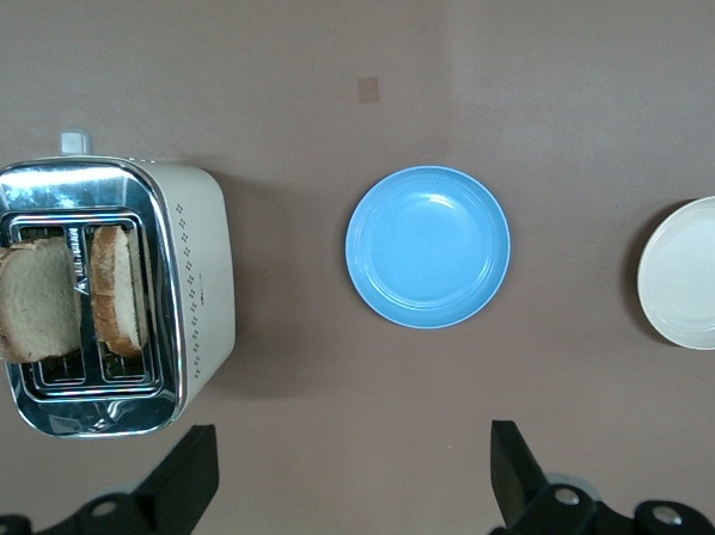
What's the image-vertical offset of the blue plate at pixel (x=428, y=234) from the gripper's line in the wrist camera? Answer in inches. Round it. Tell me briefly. About 2 inches up.
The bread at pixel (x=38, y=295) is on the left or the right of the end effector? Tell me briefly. Left for the bread at pixel (x=38, y=295).
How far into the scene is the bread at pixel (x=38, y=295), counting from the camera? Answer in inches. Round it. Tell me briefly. Depth: 15 inches.
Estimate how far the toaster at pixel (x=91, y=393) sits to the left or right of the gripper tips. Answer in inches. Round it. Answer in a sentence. That's 10 inches to the left.
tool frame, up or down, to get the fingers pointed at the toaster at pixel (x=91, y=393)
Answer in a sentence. The gripper should go down.
